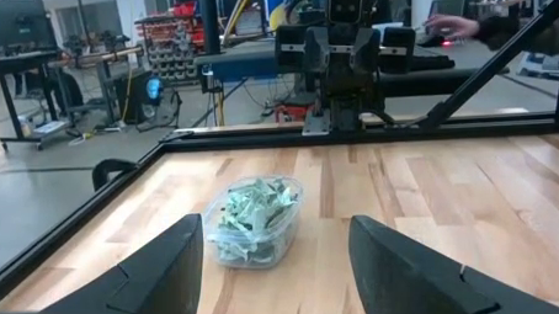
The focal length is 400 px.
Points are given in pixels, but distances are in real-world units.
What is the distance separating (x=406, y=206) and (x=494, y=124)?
0.750ft

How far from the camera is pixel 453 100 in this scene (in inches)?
22.41

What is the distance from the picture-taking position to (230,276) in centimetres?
33.0

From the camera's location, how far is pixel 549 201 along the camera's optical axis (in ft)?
1.271

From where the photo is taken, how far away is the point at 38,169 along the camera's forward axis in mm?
2642

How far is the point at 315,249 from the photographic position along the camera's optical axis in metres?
0.354

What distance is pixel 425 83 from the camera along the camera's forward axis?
0.709m

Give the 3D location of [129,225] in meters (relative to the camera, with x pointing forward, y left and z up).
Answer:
(0.413, 0.161, -0.074)

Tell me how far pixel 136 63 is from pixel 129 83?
30.8cm

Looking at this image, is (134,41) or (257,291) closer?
(257,291)

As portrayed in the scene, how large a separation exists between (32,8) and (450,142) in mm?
3736

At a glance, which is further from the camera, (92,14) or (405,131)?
(92,14)

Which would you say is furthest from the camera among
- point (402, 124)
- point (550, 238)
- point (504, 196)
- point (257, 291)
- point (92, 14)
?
point (92, 14)

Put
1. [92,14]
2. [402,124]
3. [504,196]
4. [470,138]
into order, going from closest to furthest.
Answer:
[504,196] < [470,138] < [402,124] < [92,14]

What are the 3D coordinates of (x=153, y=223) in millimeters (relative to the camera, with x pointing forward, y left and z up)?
(415, 135, -71)

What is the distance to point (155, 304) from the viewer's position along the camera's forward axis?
63 millimetres

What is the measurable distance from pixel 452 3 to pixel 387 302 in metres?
3.881

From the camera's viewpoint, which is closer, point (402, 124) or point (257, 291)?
point (257, 291)

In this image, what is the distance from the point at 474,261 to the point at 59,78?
12.039 ft

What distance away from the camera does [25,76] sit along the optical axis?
3.290 m

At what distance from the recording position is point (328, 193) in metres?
0.440

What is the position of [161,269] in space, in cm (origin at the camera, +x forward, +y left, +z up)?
(7.1, 2.2, -2.0)

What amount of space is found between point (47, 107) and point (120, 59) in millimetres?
823
